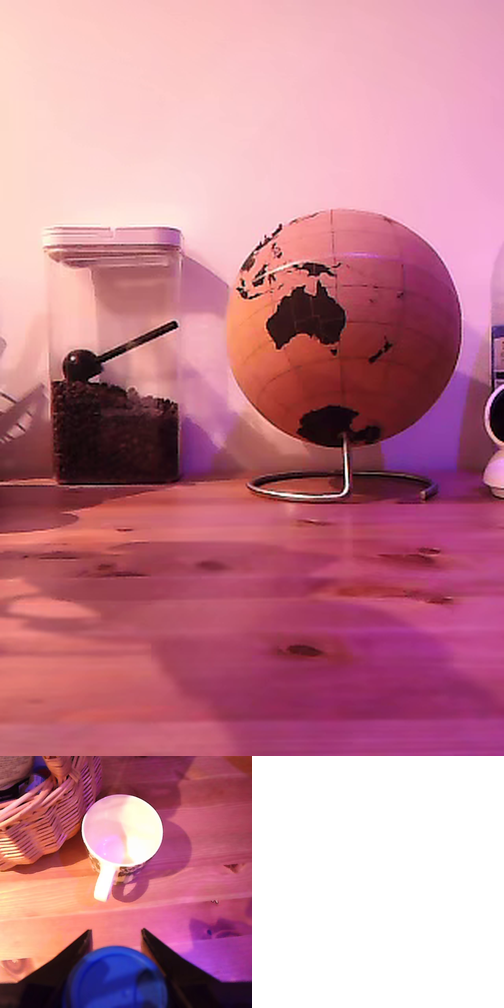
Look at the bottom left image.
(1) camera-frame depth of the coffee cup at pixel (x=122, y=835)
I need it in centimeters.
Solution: 31.2 centimeters.
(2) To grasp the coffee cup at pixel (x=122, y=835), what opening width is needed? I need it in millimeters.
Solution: 75 millimeters.
